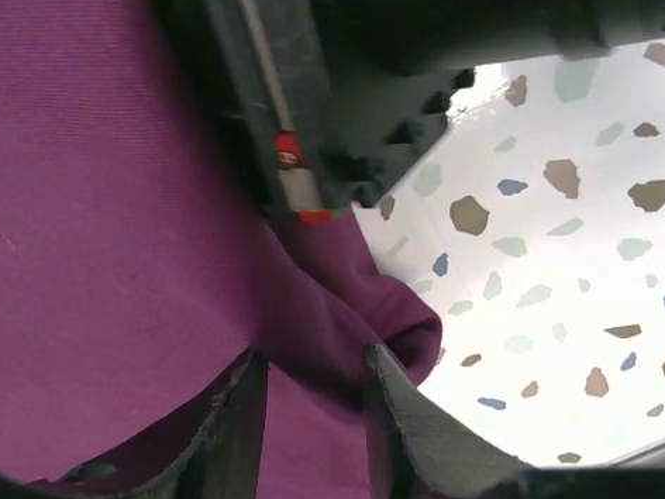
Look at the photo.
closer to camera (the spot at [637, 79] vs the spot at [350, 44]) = the spot at [350, 44]
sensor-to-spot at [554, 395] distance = 27.4 cm
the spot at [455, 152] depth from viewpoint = 21.4 cm
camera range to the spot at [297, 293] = 14.7 cm
